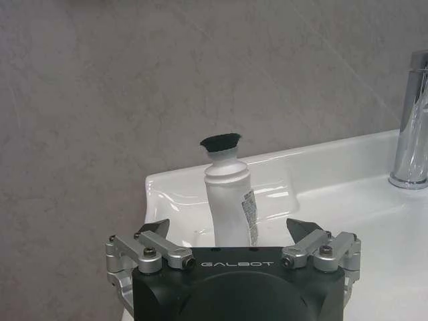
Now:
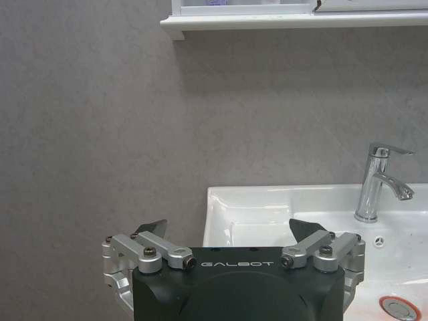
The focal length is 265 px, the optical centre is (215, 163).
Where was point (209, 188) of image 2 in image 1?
[149, 178]
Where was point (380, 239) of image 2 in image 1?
out of view
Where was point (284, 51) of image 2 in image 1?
out of view
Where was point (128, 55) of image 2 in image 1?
out of view
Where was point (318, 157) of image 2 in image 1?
[321, 97]
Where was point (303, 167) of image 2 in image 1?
[300, 117]
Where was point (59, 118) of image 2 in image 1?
out of view
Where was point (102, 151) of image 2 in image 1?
out of view
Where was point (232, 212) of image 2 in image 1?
[193, 211]
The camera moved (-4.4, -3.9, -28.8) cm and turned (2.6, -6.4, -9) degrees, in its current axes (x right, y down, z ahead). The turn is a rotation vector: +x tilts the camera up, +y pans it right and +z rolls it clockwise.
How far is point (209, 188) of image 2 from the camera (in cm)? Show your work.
In image 1: (149, 178)
Lens distortion: small
Without the rotation = (149, 178) rotated by (-2.6, 6.4, 9) degrees = (177, 182)
Disparity in x = 177 - 209 = -32 px
Pixels from centre = 177 - 215 = -38 px
Depth = (focal length · move right - pixels from centre · move ahead) / disparity = (265 · (-4.4) - (-38) · (-28.8)) / (-32) = (-1166 - 1094.4) / (-32) = -2260.4 / (-32) = 70.6 cm
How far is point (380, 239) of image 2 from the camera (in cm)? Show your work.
In image 1: out of view, so can't triangulate
Depth by eye ≈ 60.3 cm
